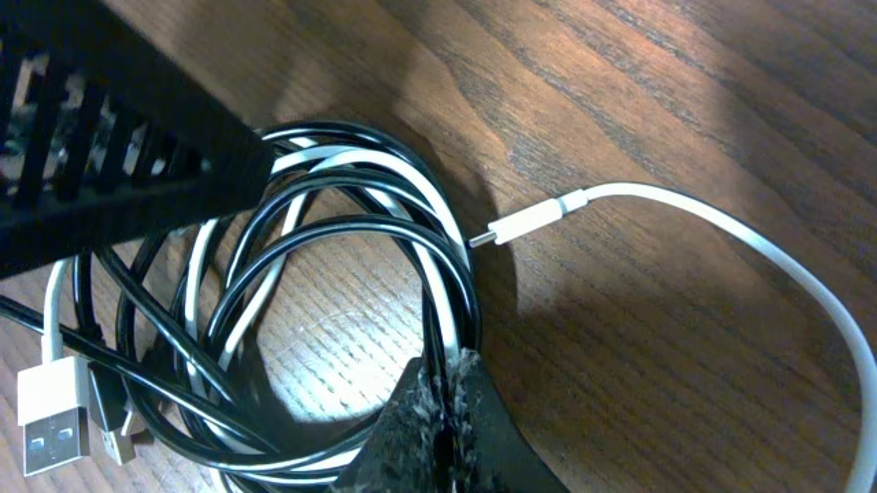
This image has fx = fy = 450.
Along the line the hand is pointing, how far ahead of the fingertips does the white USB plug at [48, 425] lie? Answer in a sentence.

Along the tool axis, the white USB plug at [48, 425] sits beyond the tool tip by 1.6 cm.

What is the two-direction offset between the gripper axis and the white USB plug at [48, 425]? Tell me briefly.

Shift 10.5 cm to the left and 2.4 cm down.

